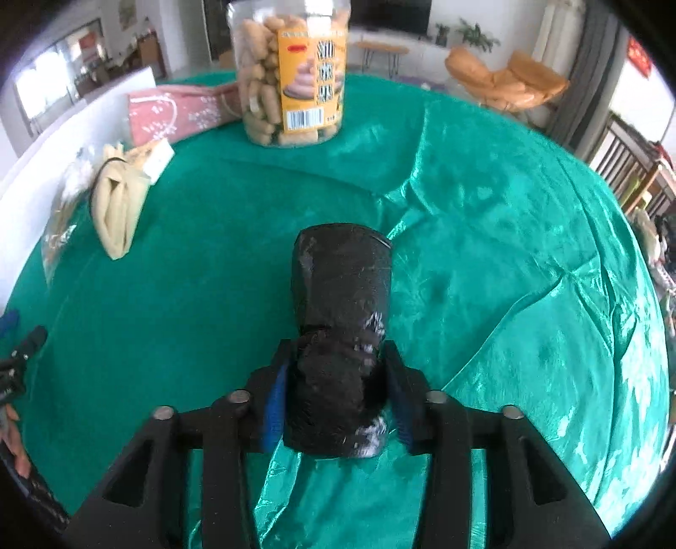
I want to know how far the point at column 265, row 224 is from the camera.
About 0.176 m.
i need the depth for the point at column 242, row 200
About 0.188 m.
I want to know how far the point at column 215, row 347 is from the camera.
About 0.131 m.
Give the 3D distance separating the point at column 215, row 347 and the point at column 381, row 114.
About 0.310 m.
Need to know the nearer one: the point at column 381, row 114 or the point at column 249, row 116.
The point at column 249, row 116.
